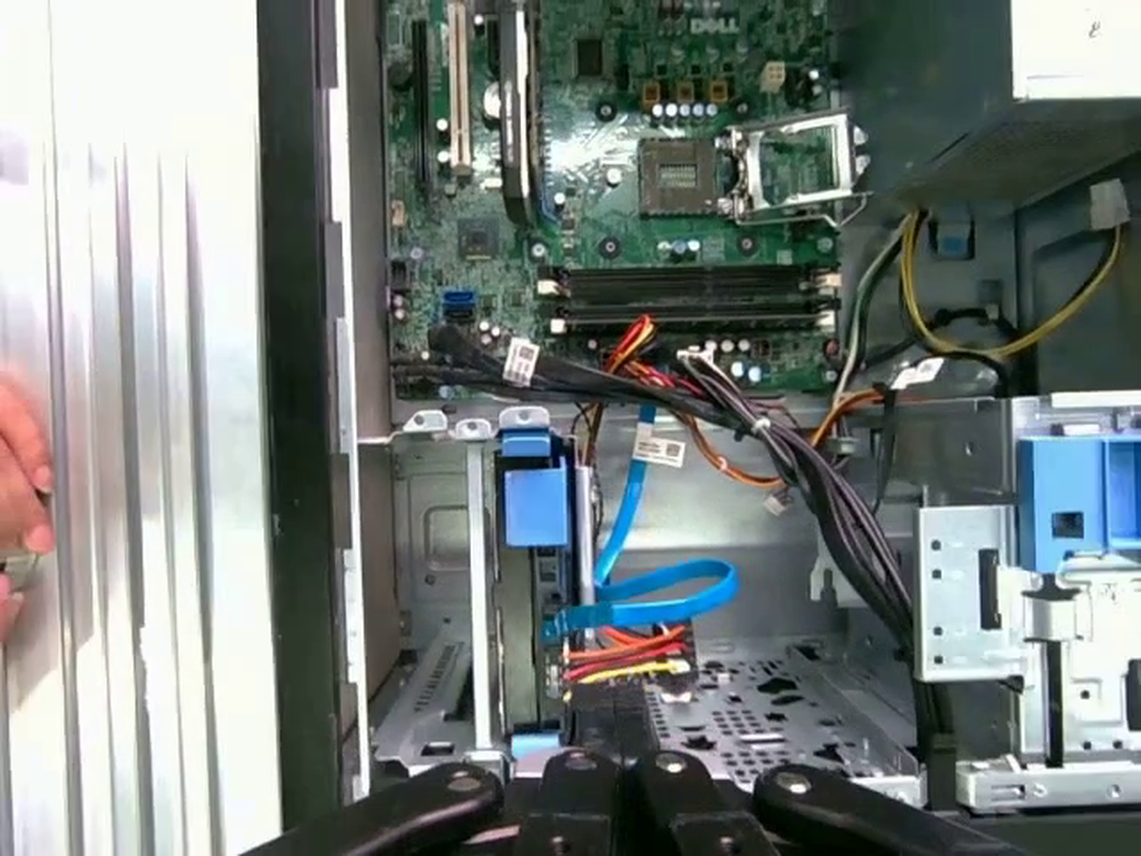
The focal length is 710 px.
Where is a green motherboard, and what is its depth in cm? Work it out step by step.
Location: (564, 170)
Edge pixels: (387, 196), (797, 196)
Apparent size = 797 - 387 = 410 px
True size ≈ 22.2 cm
Depth = focal length × true size / apparent size = 710 × 22.2 / 410 = 38.4 cm
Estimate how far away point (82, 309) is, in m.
0.398
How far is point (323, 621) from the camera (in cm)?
22.6
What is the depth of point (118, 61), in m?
0.396
